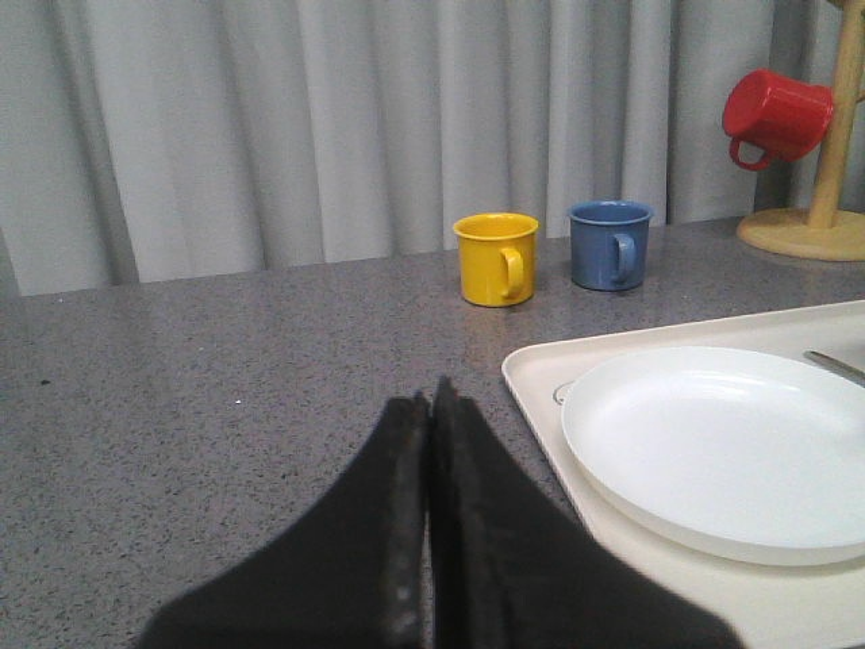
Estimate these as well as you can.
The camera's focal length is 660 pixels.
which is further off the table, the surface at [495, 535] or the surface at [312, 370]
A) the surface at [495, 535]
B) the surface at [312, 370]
A

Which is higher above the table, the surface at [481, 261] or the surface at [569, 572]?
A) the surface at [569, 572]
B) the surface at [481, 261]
A

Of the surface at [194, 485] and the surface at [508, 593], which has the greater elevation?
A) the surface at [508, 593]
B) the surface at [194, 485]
A

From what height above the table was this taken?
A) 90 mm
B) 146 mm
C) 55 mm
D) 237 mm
D

